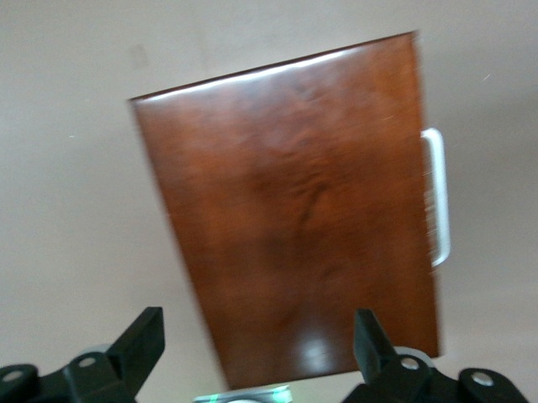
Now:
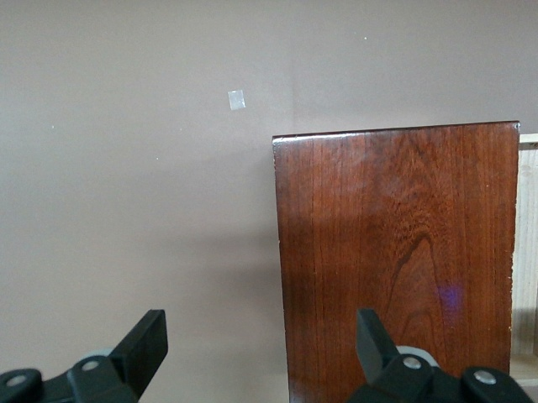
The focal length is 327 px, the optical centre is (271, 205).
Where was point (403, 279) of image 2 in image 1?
[308, 236]
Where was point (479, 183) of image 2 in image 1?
[378, 117]
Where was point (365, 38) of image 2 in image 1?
out of view
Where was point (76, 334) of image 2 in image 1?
[44, 319]
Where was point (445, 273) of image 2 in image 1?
[353, 224]
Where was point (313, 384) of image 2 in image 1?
[236, 351]
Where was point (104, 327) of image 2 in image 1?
[67, 309]
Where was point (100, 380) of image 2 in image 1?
on the gripper
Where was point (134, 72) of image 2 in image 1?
[20, 41]
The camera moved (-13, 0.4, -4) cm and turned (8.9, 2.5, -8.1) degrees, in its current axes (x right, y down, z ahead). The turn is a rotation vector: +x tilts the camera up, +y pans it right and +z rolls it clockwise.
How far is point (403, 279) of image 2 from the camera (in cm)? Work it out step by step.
Match in image 1: (308, 236)
Lens distortion: small
With the camera's turn undone = (308, 236) rotated by (-8.9, -2.5, 8.1) degrees = (286, 292)
Disparity in x = 286 - 403 = -117 px
Pixels from centre = 286 - 271 = 15 px
Depth = (focal length · move right - pixels from centre · move ahead) / disparity = (327 · (-13) - 15 · (-4)) / (-117) = (-4251 - (-60)) / (-117) = -4191 / (-117) = 35.8 cm
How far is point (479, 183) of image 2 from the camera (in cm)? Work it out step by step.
Match in image 1: (378, 117)
Lens distortion: small
With the camera's turn undone = (378, 117) rotated by (-8.9, -2.5, 8.1) degrees = (367, 185)
Disparity in x = 367 - 479 = -112 px
Pixels from centre = 367 - 271 = 96 px
Depth = (focal length · move right - pixels from centre · move ahead) / disparity = (327 · (-13) - 96 · (-4)) / (-112) = (-4251 - (-384)) / (-112) = -3867 / (-112) = 34.5 cm
